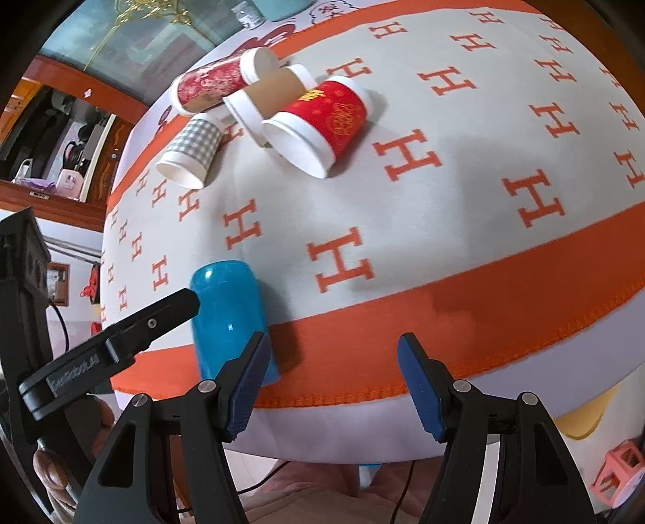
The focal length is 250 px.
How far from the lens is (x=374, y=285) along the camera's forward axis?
18.8 cm

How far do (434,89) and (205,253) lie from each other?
1.019ft

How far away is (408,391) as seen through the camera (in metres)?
0.169

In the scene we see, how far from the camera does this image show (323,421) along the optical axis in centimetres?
19.2

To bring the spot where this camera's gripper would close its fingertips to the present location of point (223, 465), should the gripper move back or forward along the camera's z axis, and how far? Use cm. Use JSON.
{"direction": "back", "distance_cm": 8.7}

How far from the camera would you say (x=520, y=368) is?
0.452 ft

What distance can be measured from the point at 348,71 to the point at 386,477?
628 millimetres

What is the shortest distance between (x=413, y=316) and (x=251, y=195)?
7.84 inches

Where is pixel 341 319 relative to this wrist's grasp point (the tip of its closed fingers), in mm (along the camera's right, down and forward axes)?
(6, -3, 66)

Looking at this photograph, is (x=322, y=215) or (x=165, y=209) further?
(x=165, y=209)

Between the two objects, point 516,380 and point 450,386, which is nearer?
point 450,386

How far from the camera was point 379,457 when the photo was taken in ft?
0.559

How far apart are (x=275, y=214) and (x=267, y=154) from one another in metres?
0.078

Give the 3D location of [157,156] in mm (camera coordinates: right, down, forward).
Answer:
(-357, -246, 367)

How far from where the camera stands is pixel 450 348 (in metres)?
0.162

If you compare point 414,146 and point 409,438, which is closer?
point 409,438

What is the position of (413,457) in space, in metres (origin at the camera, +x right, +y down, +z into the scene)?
(0.069, 0.153, 0.160)

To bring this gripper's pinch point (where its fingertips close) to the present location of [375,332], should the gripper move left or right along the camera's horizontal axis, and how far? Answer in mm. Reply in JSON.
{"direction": "right", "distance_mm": 32}

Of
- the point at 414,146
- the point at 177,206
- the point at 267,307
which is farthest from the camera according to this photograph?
the point at 177,206

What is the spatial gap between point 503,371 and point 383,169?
190 mm

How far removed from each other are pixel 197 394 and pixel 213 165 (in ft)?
1.000

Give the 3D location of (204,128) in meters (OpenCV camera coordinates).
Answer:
(-0.159, -0.184, 0.237)

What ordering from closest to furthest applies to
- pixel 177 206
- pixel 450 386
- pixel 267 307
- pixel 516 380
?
pixel 450 386 → pixel 516 380 → pixel 267 307 → pixel 177 206

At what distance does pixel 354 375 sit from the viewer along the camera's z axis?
186 millimetres

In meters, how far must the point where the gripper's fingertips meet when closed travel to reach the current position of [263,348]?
0.042

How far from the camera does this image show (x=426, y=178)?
0.590 feet

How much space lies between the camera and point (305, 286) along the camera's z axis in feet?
0.688
